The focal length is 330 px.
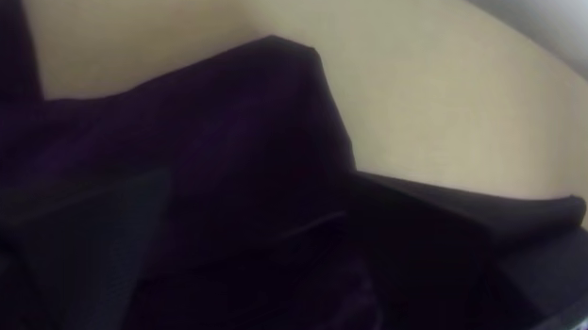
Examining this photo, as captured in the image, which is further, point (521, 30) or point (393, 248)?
point (521, 30)

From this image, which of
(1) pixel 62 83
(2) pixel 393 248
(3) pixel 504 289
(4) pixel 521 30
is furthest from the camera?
(4) pixel 521 30

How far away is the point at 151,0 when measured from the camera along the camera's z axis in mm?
204

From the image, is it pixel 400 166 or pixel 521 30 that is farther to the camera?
pixel 521 30

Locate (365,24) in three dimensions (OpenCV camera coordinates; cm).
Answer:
(5.4, -9.9, 21.5)

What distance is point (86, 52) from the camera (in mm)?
192

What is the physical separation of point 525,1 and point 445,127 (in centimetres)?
27.8

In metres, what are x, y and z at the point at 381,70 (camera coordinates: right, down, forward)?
(0.061, -0.062, 0.208)

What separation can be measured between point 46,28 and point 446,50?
32.4 cm

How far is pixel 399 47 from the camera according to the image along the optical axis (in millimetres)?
213

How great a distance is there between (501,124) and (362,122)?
0.379 feet

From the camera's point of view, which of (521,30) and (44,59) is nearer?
(44,59)

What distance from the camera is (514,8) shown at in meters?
0.32

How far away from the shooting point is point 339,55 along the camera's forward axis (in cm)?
20.8

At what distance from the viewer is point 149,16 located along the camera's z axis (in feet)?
0.66

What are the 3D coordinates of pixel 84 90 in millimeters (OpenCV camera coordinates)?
(-144, -45, 186)

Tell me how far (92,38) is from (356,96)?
7.71 inches

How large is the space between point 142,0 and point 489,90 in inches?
10.93

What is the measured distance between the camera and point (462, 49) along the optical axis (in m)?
0.22

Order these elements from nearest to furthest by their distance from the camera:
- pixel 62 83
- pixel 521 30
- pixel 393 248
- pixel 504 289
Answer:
pixel 504 289 < pixel 393 248 < pixel 62 83 < pixel 521 30

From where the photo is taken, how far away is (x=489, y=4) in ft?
1.10

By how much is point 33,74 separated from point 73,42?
0.04 metres

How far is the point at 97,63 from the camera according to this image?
191mm
